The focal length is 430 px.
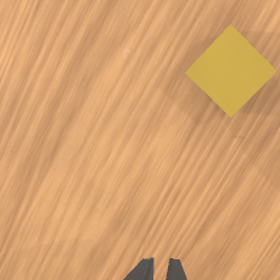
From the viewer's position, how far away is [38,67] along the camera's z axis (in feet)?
0.761

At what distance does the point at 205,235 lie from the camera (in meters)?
0.227

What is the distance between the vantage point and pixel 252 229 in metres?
0.221

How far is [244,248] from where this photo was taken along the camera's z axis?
0.735 ft

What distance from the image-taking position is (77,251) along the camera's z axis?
0.244 m

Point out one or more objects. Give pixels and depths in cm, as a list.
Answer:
- cube (230, 71): 18.4 cm

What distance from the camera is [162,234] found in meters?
0.232

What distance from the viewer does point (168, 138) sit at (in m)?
0.223
